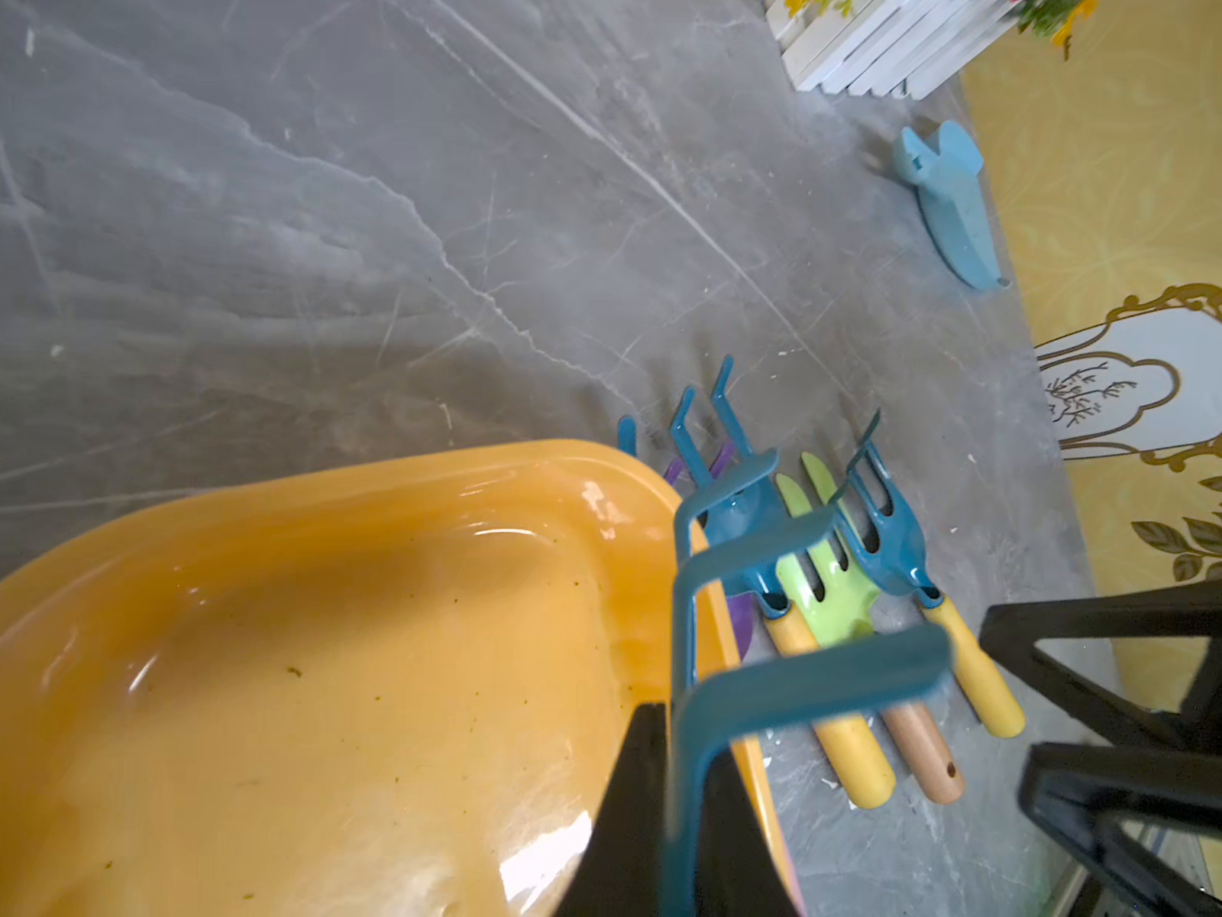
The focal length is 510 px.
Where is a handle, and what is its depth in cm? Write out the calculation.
Position in the image: (995, 701)
Endpoints: (937, 605), (1013, 736)
Size in the image = sqrt((1013 - 937)**2 + (736 - 605)**2) = 151 px
Real size ~ 9.7 cm
Depth = focal length * real size / size in the image = 510 * 9.7 / 151 = 32.8 cm
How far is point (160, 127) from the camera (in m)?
0.156
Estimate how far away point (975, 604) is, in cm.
36.7
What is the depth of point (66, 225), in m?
0.141
